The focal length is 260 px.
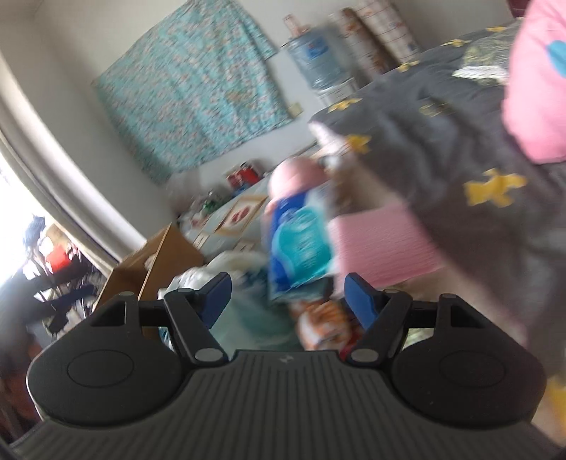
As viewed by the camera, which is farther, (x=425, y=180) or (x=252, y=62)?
(x=252, y=62)

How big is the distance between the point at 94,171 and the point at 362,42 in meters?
1.957

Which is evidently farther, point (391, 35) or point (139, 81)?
point (139, 81)

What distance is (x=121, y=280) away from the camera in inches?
25.09

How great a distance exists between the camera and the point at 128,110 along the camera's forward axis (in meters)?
1.656

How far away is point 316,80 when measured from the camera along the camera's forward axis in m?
1.507

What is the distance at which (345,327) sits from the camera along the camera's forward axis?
25.5 cm

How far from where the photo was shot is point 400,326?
0.227 ft

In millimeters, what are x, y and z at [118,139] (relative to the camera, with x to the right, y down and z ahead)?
(-1359, -611, 1767)

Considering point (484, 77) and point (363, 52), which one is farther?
point (363, 52)

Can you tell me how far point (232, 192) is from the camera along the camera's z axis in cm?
209.6

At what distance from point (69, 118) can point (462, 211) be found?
2.156m

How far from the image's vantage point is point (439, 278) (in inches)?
7.88

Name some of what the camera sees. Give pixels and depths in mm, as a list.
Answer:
- box [155, 261]: 468 mm

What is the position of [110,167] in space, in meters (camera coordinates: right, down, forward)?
(-1.280, -0.346, 1.594)

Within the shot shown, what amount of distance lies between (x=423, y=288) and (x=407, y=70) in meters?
0.580

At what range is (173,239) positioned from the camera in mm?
544

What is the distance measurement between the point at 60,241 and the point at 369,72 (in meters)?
2.900
